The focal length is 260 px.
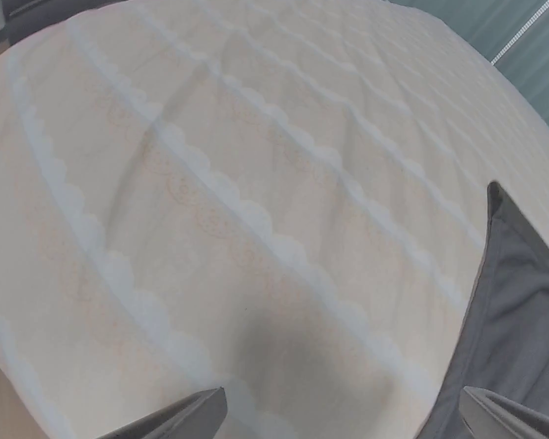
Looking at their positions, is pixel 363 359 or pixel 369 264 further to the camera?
pixel 369 264

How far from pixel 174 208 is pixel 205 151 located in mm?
48

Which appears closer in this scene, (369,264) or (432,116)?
(369,264)

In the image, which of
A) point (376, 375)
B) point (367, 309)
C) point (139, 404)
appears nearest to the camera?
point (139, 404)

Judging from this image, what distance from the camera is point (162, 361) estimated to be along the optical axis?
110 mm

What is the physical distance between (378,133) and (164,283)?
0.218m

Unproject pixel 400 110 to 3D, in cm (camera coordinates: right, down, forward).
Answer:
(13.8, -13.2, 26.7)

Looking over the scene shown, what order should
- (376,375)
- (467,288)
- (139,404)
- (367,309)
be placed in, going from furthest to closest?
(467,288)
(367,309)
(376,375)
(139,404)

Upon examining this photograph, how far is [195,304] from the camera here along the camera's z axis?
0.415 ft

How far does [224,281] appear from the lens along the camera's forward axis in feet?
0.444

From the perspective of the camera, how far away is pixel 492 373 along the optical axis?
0.124m

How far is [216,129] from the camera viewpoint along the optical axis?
0.189 metres

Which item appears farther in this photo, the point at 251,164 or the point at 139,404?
the point at 251,164

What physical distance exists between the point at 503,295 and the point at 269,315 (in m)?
0.207

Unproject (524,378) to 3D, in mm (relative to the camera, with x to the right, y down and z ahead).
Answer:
(212, 132, 123)

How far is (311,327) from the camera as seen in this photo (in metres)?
0.131

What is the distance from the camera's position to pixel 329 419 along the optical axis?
4.18 inches

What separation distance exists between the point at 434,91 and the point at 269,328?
1.363ft

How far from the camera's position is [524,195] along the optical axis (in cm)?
26.9

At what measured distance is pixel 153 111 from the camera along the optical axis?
7.36 inches

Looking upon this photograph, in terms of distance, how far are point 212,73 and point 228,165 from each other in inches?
4.35

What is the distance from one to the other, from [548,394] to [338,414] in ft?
0.786

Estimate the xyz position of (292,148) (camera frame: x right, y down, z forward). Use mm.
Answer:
(12, -54, 193)
